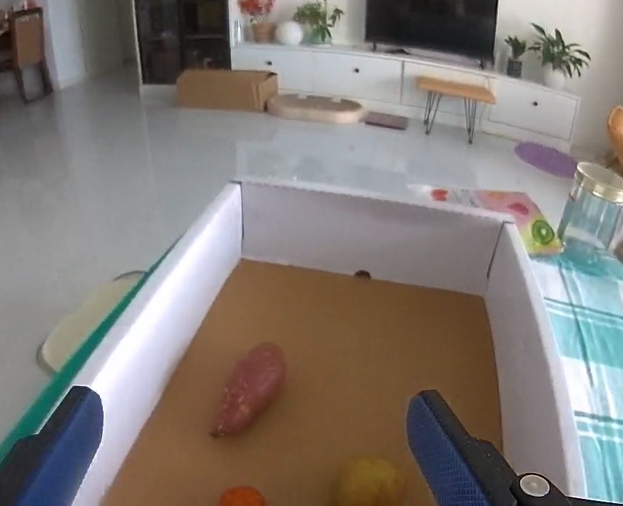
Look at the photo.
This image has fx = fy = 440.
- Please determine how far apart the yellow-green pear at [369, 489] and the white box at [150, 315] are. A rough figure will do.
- The distance of the yellow-green pear at [369, 489] from the white box at [150, 315] is about 0.2 m.
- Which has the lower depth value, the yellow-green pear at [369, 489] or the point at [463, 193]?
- Of the point at [463, 193] and the yellow-green pear at [369, 489], the one nearer the lens is the yellow-green pear at [369, 489].
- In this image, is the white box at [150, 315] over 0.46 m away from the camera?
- No
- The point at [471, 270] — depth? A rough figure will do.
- From where the picture was taken, the point at [471, 270] is about 0.4 m away.
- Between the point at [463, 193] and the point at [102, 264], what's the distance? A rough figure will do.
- The Euclidean distance from the point at [463, 193] to the point at [102, 264] measures 1.2 m.
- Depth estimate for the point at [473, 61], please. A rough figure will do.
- The point at [473, 61] lies at roughly 2.6 m from the camera.
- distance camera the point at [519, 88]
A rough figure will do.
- In this image, the depth of the point at [519, 88] is roughly 2.4 m.
